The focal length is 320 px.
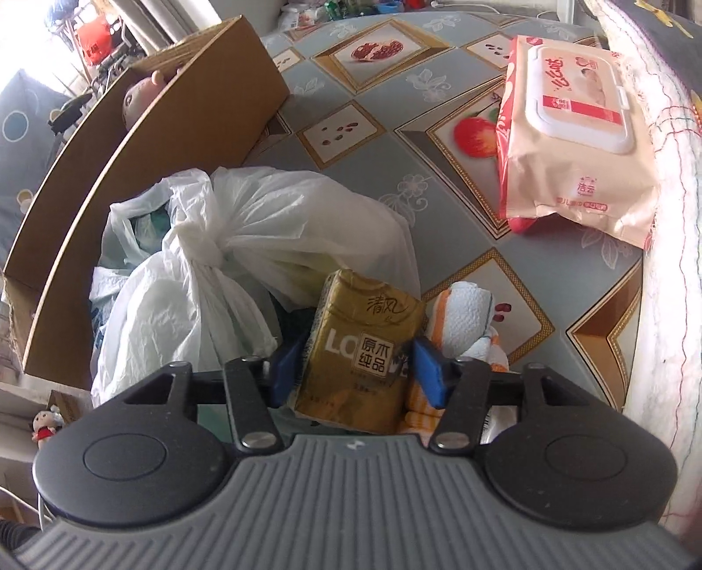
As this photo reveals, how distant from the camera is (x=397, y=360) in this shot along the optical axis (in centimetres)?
13.9

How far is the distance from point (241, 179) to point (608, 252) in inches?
9.95

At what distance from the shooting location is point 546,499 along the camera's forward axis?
1.46 inches

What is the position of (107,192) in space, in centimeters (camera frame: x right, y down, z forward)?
(-18.8, -5.5, 19.0)

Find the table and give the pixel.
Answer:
(438, 210)

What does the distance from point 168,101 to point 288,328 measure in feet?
0.721

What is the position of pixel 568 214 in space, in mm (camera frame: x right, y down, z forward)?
(138, -34, 179)

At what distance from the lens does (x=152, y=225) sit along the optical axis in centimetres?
17.1

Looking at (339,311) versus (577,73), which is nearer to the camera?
(339,311)

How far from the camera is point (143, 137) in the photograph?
0.210 meters

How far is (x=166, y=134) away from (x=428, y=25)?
1.165ft

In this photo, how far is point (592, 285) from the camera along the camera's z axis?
0.571 feet

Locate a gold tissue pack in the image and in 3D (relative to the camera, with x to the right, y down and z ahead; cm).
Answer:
(359, 350), at (0.1, 3.6, 13.5)

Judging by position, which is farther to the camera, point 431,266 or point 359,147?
point 359,147

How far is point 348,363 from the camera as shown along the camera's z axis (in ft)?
0.435

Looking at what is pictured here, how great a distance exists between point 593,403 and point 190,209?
19.5 centimetres

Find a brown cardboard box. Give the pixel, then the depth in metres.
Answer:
(184,131), 0.244 metres

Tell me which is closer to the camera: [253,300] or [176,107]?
[253,300]

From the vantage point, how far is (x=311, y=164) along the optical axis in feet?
0.956

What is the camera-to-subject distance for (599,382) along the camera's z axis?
15.0 centimetres
